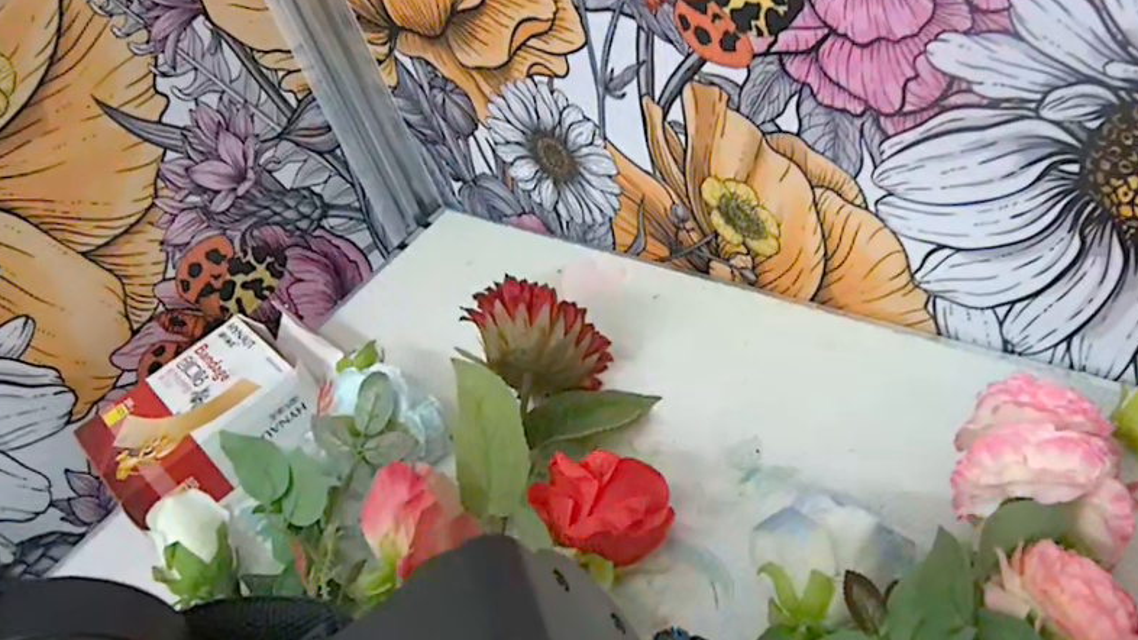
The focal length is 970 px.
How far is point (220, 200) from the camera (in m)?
0.727
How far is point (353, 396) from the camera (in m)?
0.588
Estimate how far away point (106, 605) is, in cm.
21.4
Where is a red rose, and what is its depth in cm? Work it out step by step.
Location: (607, 498)
Edge pixels: (544, 483), (669, 529)
Apparent span = √((669 − 544)² + (529 − 483)²) = 133 px
Physical span ≈ 7.0 cm
Distance from the camera = focal length × physical span ÷ apparent span = 970 × 7.0 ÷ 133 = 51.1 cm
